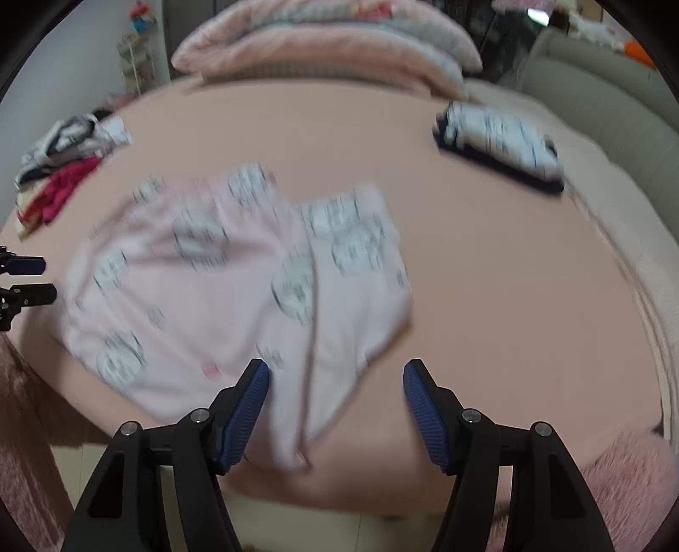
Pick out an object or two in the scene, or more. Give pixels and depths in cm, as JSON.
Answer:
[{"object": "pink cartoon-print shorts", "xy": [238, 293], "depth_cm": 15.0}]

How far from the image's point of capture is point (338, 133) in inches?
12.75

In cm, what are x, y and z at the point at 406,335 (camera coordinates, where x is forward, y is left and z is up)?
(16.2, -4.4, -2.6)

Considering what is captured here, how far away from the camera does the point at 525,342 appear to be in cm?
16.0

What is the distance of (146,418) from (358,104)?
1.858ft

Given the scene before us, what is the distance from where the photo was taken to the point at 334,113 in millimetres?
380

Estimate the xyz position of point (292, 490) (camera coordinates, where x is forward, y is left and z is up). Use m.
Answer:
(0.109, 0.024, -0.103)

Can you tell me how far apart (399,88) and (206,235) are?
0.715 metres

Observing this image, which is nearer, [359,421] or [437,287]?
[359,421]

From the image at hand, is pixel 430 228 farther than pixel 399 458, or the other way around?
pixel 430 228

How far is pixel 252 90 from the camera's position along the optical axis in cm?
50.6

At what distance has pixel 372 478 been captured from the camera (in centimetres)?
11.5

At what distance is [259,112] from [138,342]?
448 millimetres

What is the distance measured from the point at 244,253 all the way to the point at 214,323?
50 mm

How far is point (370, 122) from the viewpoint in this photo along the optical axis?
0.360 meters

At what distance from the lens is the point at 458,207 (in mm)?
241

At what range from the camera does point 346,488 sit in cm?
11.2

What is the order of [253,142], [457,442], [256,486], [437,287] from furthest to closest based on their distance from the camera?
1. [253,142]
2. [437,287]
3. [256,486]
4. [457,442]
